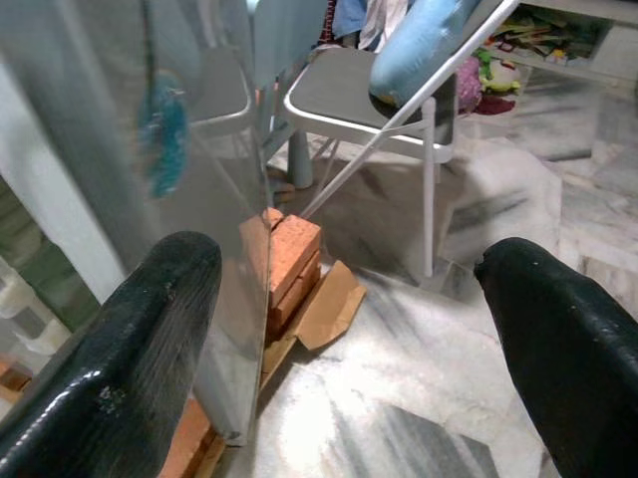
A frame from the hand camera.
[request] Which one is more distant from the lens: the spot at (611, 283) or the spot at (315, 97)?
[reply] The spot at (611, 283).
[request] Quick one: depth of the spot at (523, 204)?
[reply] Roughly 1.225 meters.
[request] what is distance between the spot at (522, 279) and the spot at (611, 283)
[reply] Roughly 1.201 meters.
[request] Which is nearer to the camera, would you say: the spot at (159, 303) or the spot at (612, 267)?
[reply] The spot at (159, 303).
